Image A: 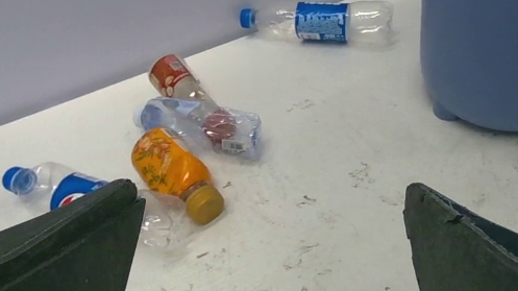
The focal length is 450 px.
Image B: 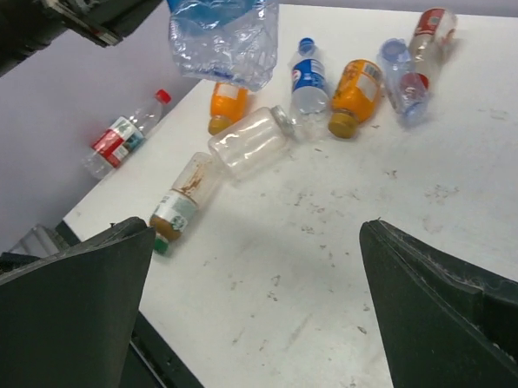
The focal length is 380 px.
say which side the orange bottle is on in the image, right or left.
right
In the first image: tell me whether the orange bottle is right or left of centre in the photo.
left
